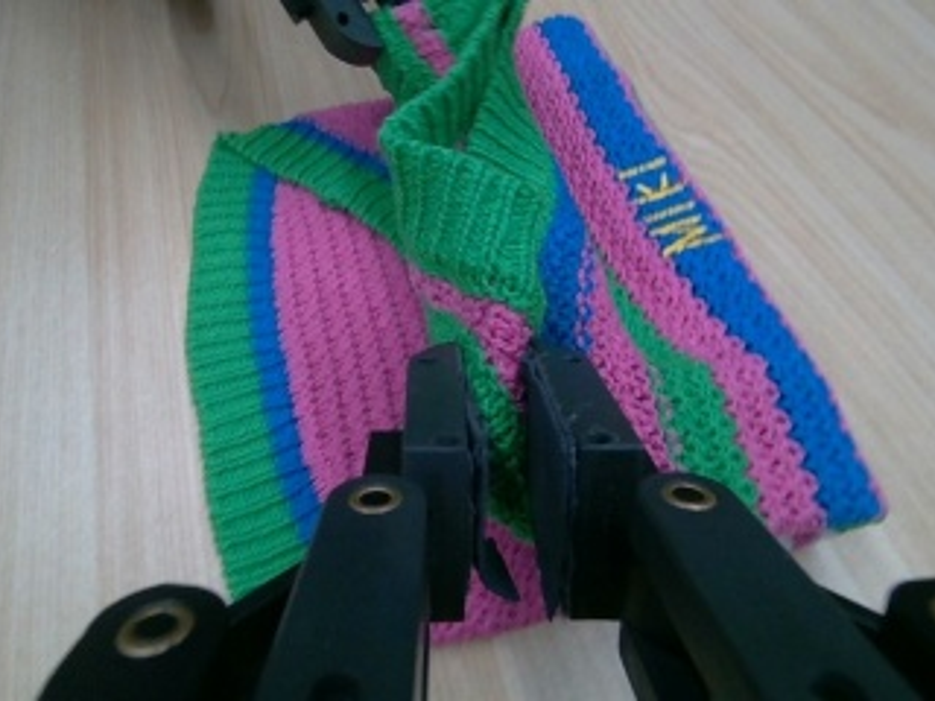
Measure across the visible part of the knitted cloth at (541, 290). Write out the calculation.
Real span ≈ 14.1 cm
Edges: (194, 392), (730, 236)
Apparent span = √((730 − 194)² + (392 − 236)²) = 558 px
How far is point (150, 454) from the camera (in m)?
0.15
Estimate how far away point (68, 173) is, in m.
0.20
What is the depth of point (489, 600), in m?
0.12
